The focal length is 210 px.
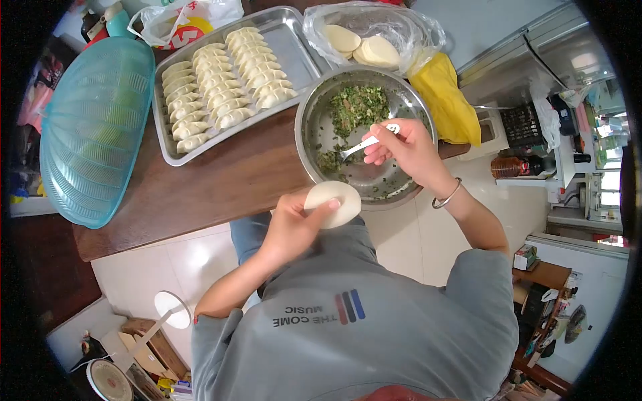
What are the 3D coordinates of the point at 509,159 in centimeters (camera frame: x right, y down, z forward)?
(133.6, -24.2, 101.5)

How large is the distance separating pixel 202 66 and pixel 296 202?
1.070ft

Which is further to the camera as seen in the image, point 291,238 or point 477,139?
point 477,139

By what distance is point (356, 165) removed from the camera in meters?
0.35

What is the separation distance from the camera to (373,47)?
326 mm

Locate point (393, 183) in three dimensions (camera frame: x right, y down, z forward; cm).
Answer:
(12.8, -1.7, 36.1)

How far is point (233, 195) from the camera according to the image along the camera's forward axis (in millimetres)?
326

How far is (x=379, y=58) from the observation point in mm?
334

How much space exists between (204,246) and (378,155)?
3.876 ft

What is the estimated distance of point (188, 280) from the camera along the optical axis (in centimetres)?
101.7

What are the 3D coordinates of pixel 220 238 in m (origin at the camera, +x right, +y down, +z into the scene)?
(-0.629, 0.283, 1.121)

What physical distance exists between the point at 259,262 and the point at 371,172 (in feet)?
0.77

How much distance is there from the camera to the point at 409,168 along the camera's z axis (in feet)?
0.82

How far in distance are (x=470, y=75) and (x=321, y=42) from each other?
0.36 metres

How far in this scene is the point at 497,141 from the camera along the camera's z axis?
803mm

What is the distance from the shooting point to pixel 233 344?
19.2cm

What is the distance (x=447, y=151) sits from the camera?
0.39 m

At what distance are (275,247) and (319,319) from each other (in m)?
0.11

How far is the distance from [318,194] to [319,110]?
0.15 metres
